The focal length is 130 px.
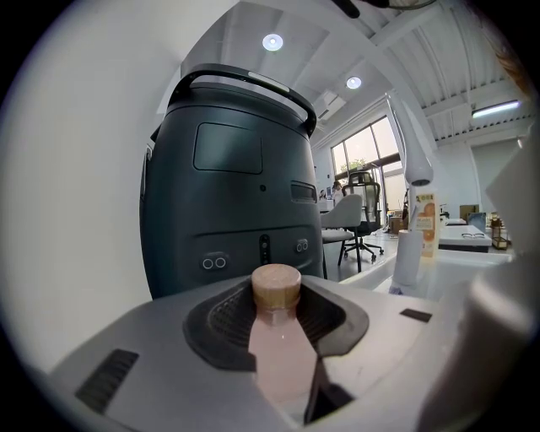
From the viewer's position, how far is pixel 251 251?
0.276 metres

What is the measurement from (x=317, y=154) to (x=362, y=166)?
214.9 centimetres

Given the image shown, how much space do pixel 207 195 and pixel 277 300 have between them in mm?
234

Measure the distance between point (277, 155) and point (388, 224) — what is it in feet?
16.197

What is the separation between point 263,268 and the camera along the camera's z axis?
0.093 metres

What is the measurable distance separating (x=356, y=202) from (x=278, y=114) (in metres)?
0.949

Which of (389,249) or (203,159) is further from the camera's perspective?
(389,249)

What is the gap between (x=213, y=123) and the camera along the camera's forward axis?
0.806 feet

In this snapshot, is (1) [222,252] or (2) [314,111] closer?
(1) [222,252]

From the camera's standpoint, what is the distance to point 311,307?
2.79 inches

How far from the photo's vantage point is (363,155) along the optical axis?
4.169 m

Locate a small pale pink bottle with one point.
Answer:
(278, 355)

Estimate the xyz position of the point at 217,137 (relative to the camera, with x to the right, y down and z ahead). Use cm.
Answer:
(-12.8, -17.7, 25.0)

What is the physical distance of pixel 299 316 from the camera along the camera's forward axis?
83mm

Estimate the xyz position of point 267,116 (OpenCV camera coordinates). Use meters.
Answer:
(-0.019, -0.290, 0.319)

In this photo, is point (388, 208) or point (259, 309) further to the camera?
point (388, 208)

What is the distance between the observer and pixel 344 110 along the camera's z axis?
3669 mm

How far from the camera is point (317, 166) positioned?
220.36 inches
